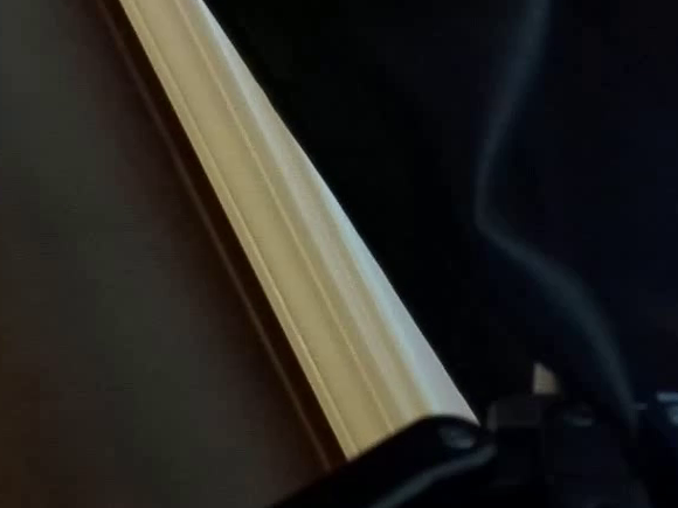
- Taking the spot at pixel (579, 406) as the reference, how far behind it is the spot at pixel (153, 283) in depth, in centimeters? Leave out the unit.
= 35
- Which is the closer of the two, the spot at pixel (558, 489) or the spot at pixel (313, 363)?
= spot at pixel (558, 489)
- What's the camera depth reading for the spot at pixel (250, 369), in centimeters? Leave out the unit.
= 49
